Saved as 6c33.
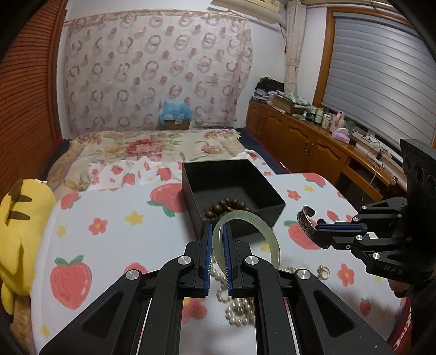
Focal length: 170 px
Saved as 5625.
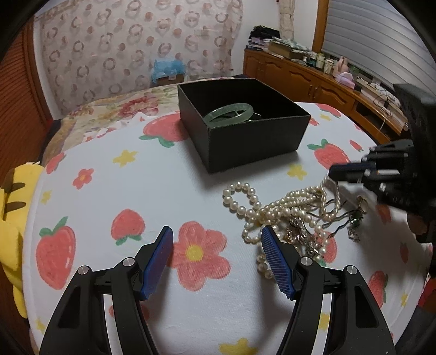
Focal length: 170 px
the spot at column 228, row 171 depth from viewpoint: 0.18 m
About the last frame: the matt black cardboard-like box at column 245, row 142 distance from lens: 0.16 m
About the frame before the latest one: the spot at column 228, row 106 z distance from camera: 1.98 m
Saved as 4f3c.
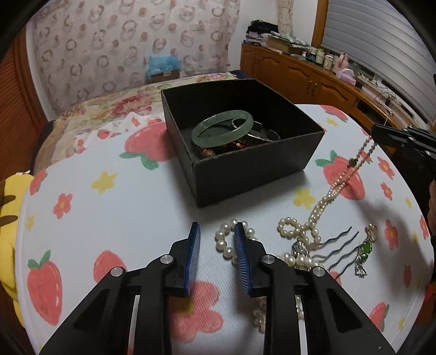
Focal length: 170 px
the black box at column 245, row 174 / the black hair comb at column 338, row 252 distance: 0.12 m
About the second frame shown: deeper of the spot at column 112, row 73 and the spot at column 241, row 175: the spot at column 112, row 73
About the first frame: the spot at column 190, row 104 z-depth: 1.85 m
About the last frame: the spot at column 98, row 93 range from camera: 1.29 m
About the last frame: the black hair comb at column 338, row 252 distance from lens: 0.12 m
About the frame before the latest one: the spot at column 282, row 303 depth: 0.10 m
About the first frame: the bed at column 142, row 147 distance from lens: 1.01 m
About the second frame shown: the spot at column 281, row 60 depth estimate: 1.23 m
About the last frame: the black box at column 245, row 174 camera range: 0.13 m
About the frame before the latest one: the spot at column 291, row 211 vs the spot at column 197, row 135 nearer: the spot at column 291, row 211
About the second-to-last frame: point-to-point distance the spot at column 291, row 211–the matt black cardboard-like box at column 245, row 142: 0.08 m
